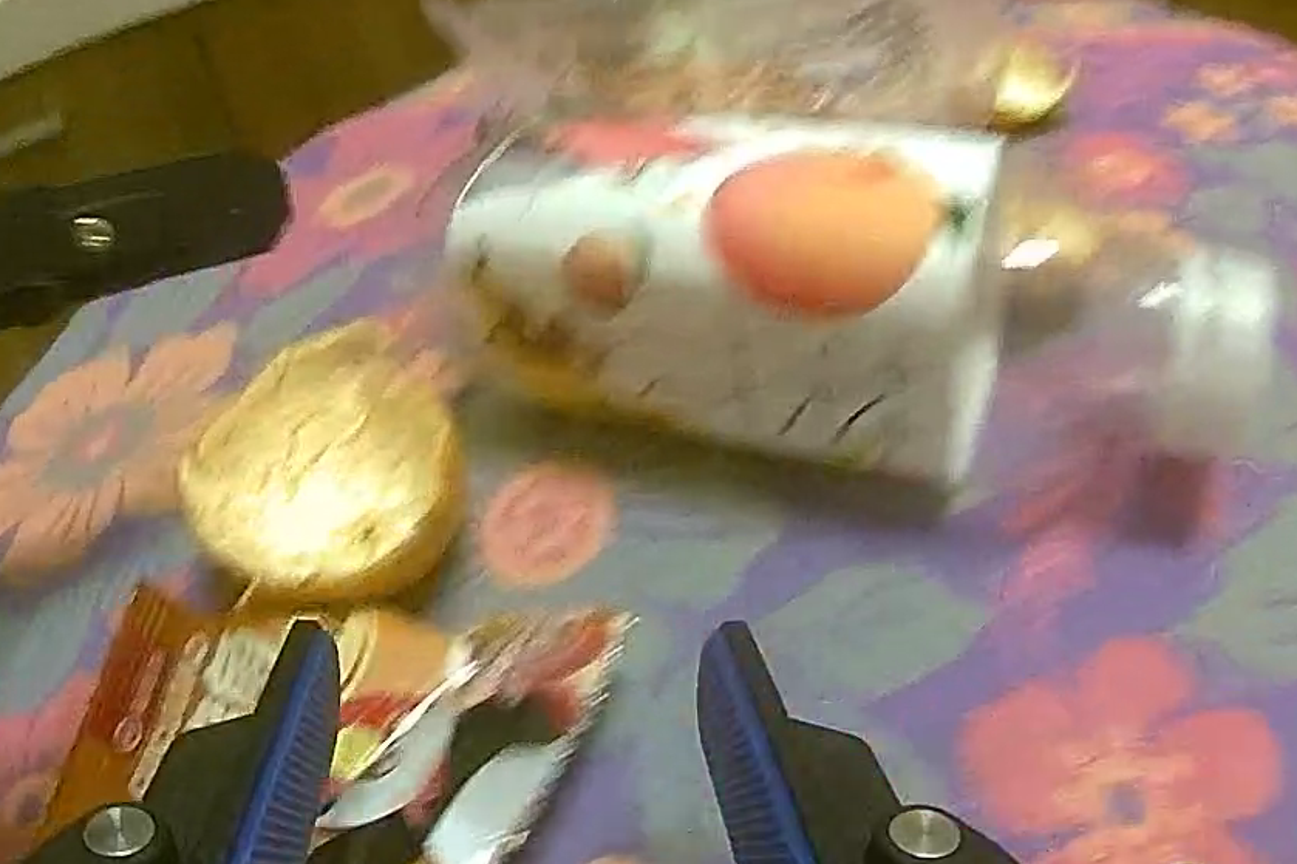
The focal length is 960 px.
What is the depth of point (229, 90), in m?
0.536
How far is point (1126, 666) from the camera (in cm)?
14.4
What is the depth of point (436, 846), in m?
0.136
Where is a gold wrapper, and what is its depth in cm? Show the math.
Location: (325, 481)
Edge pixels: (241, 575), (428, 388)
Apparent size = sqrt((428 - 241)**2 + (575 - 388)**2) = 264 px
Actual size ~ 5.5 cm
Depth = focal length * actual size / apparent size = 960 * 5.5 / 264 = 20.0 cm
